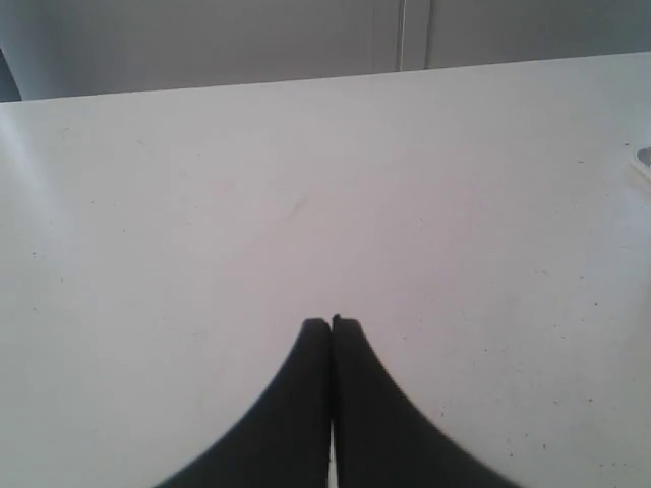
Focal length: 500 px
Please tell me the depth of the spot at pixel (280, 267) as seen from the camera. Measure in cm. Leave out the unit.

38.1

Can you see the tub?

Nope.

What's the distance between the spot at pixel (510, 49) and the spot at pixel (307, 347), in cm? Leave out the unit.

110.7

